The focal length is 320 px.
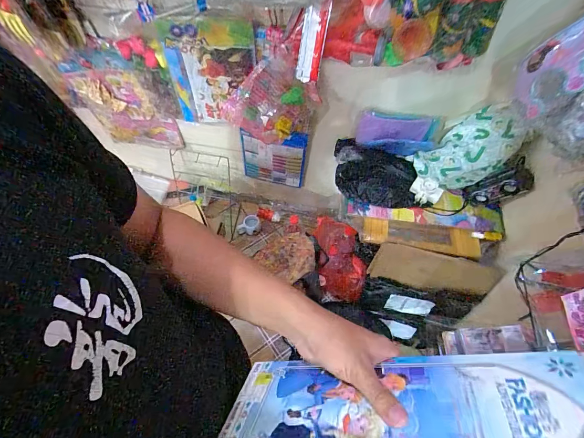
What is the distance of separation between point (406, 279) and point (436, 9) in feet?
2.504

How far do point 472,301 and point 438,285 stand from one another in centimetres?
12.9

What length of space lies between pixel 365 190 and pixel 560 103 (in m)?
0.563

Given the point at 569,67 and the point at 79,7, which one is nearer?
the point at 569,67

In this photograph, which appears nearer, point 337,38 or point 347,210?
point 337,38

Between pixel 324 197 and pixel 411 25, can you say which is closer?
pixel 411 25

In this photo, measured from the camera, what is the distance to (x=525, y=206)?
0.899m

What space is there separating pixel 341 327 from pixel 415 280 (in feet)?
2.663

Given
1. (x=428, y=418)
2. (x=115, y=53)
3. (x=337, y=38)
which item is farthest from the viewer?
(x=115, y=53)

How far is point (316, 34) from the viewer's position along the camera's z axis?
25.10 inches

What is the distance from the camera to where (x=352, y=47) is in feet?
2.168

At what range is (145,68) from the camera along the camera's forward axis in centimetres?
94.3

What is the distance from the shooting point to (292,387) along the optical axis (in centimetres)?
33.8

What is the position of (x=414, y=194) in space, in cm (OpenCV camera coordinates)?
(38.6, -7.9, 100.2)

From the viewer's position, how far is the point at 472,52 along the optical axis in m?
0.684

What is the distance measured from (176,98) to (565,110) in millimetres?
962

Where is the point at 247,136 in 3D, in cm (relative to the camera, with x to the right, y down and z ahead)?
(-16.8, -30.9, 119.0)

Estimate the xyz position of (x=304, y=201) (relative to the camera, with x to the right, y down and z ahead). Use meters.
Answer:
(0.061, -0.083, 1.498)

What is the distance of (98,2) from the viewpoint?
2.729 ft

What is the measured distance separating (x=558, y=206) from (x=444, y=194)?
27.9 centimetres

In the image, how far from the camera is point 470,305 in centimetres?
105.8

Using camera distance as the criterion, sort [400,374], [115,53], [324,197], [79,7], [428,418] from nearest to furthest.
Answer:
[428,418] → [400,374] → [79,7] → [115,53] → [324,197]

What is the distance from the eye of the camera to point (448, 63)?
716mm
